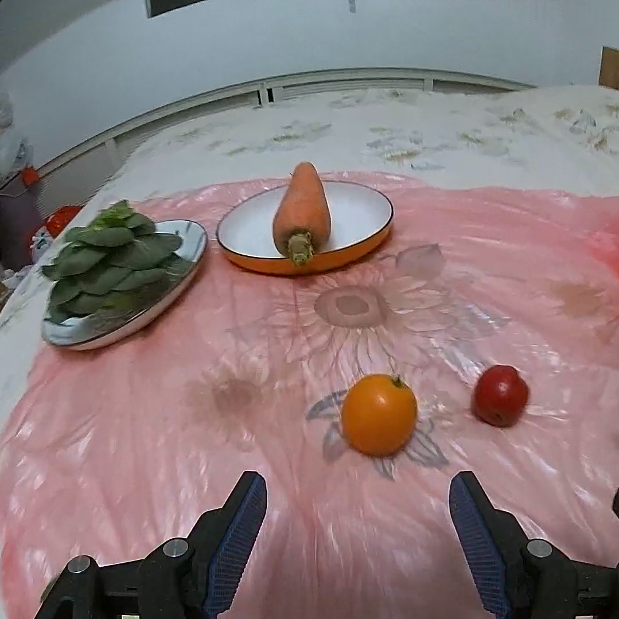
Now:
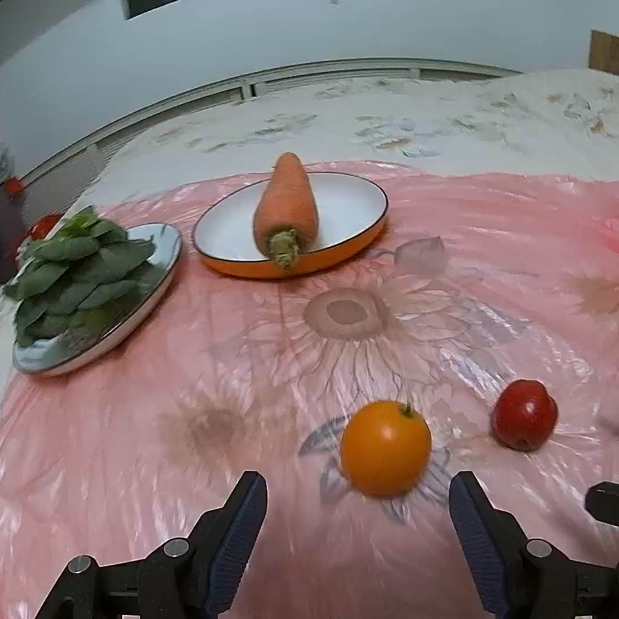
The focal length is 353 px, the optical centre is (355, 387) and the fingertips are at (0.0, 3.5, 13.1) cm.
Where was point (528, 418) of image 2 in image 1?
[502, 397]
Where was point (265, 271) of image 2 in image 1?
[282, 268]
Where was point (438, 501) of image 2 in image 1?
[423, 462]
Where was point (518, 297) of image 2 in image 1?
[504, 298]
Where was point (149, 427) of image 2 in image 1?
[176, 393]
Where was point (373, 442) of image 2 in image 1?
[369, 407]
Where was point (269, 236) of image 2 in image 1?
[287, 237]
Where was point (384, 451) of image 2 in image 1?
[377, 415]
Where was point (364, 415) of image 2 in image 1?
[362, 385]
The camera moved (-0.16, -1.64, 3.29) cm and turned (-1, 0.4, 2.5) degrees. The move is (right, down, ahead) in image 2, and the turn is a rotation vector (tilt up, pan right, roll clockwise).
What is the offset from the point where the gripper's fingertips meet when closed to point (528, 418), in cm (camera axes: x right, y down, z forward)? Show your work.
Match in image 1: (502, 397)
Lens distortion: too large to triangulate
Depth by eye ≈ 14.9 cm
Right of the camera ≈ 8.0 cm
Down from the camera ≈ 1.5 cm
Offset = (right, down, depth) − fingertips = (8.0, 1.5, 14.9) − (0.0, 3.5, 13.1) = (8.0, -2.0, 1.8) cm
Is that point where the fingertips would close? no
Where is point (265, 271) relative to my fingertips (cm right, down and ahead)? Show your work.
Match in image 1: (282, 268)
Lens distortion: too large to triangulate
Depth by eye ≈ 23.2 cm
Right of the camera ≈ -6.2 cm
Down from the camera ≈ -8.1 cm
Offset = (right, down, depth) − fingertips = (-6.2, -8.1, 23.2) − (0.0, 3.5, 13.1) = (-6.2, -11.6, 10.1) cm
Is that point where the fingertips would close? no
